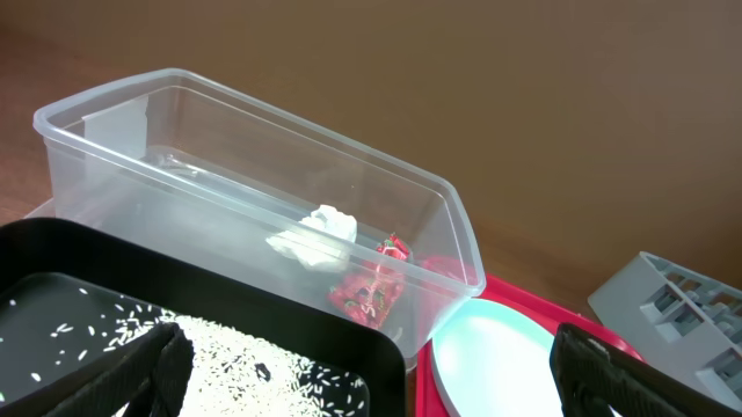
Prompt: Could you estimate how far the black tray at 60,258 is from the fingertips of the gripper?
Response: roughly 26.5 centimetres

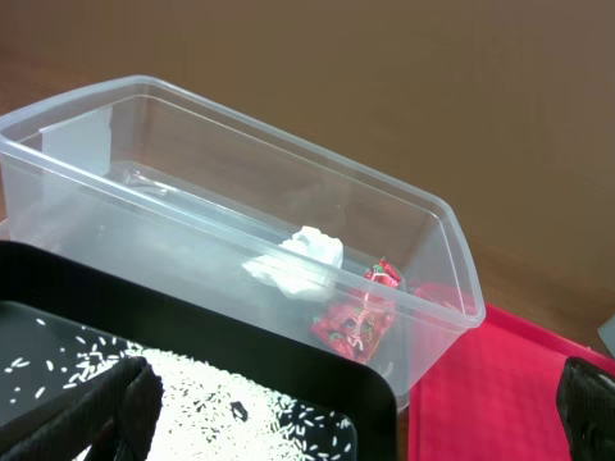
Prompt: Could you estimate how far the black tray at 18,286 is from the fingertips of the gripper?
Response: roughly 26.4 centimetres

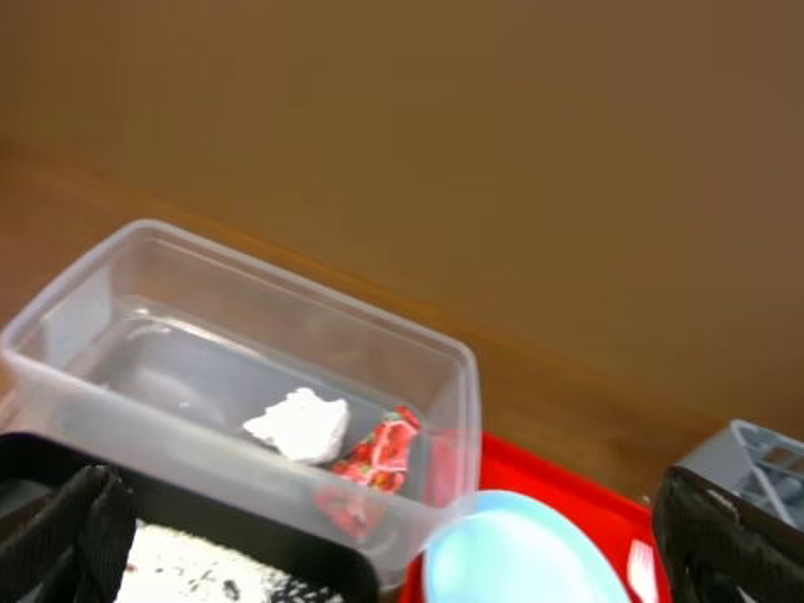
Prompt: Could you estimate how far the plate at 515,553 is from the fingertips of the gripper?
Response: roughly 41.5 centimetres

